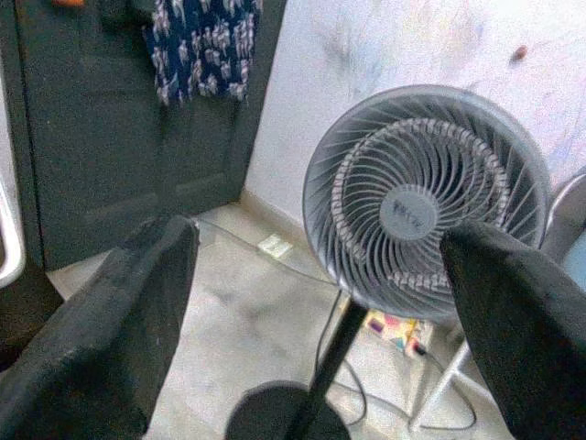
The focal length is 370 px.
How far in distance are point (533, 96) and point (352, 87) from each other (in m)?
0.50

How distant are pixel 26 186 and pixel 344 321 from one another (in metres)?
0.78

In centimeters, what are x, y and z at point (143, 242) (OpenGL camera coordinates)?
(-3.0, -0.5, -7.6)

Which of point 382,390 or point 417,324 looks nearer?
point 382,390

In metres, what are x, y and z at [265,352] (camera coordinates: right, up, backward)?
(-0.073, -0.359, -1.002)

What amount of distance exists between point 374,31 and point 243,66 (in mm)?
409

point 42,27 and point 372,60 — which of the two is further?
point 372,60

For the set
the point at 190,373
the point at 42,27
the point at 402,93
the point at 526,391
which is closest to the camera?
the point at 526,391

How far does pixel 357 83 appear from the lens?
3.893 feet

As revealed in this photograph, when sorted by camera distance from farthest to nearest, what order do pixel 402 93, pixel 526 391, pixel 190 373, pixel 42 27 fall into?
1. pixel 190 373
2. pixel 42 27
3. pixel 402 93
4. pixel 526 391

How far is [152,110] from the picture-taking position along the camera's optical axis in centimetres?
102.8

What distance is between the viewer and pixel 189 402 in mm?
845

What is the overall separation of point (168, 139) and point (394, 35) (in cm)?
73.9

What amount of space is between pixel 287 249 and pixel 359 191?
0.98 meters

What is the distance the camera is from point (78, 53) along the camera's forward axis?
813 millimetres

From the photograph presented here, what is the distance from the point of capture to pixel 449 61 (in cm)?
102.7

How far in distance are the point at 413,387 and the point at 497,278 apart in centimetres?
110.9

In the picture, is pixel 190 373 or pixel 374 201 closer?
pixel 374 201

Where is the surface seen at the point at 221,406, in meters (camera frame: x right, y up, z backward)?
(-0.163, -0.431, -0.857)

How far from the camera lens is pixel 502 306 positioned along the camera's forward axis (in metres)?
0.07

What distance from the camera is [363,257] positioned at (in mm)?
457

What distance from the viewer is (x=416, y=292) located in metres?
0.43

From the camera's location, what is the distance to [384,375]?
1.05 m
